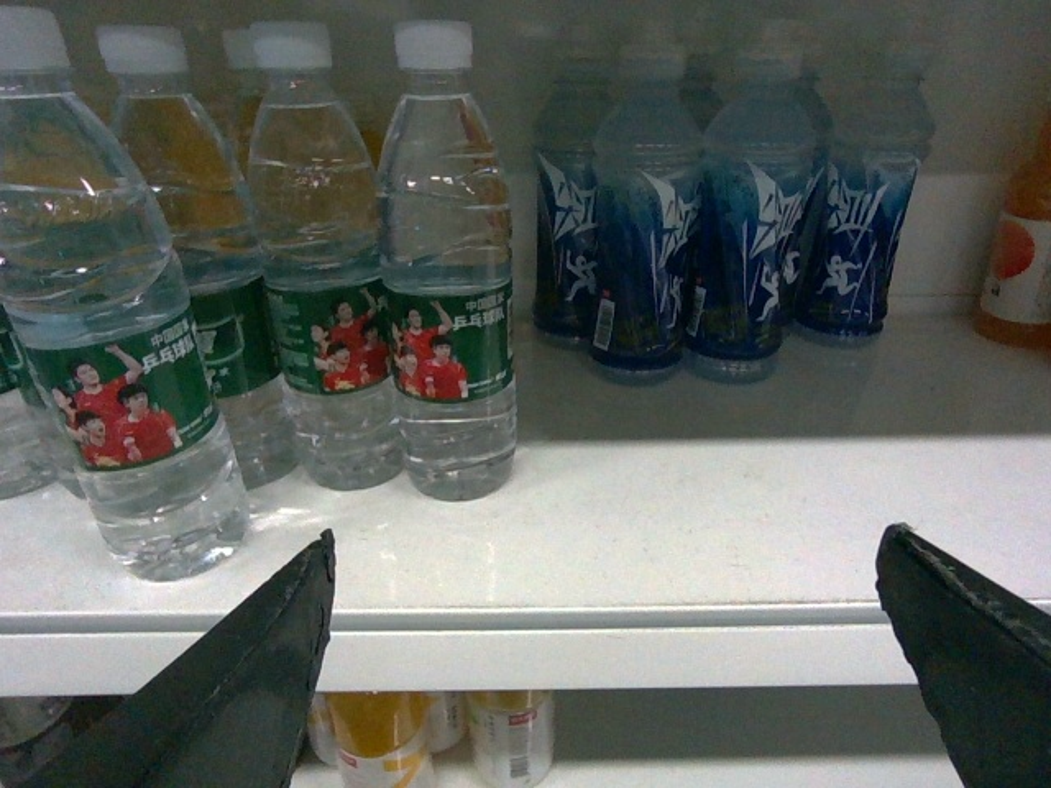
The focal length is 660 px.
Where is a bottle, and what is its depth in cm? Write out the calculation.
Location: (444, 189)
Edge pixels: (383, 262), (510, 258)
Apparent size = sqrt((510 - 383)^2 + (262 - 258)^2) = 127 px
True size: about 5.8 cm
Distance from the camera = focal length * true size / apparent size = 660 * 5.8 / 127 = 30.1 cm
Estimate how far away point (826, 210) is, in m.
0.490
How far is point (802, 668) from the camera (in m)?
0.290
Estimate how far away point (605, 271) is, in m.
0.453
